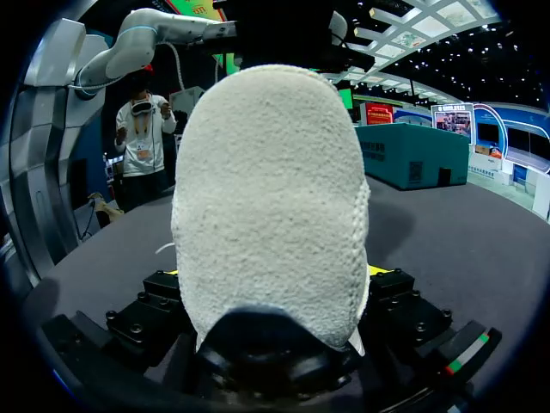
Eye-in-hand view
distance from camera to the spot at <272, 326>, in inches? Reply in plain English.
The spot at <272, 326> lies at roughly 1.6in from the camera.
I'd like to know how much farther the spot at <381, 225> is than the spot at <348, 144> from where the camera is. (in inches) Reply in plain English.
Taking the spot at <348, 144> as the reference, the spot at <381, 225> is farther away by 5.9in.
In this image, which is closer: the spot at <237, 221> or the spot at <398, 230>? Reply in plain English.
Out of the spot at <237, 221> and the spot at <398, 230>, closest to the camera is the spot at <237, 221>.
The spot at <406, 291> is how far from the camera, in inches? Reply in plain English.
In camera coordinates, the spot at <406, 291> has a depth of 2.4in.
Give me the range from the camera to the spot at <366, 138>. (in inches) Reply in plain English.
The z-distance from the camera to the spot at <366, 138> is 17.9in.
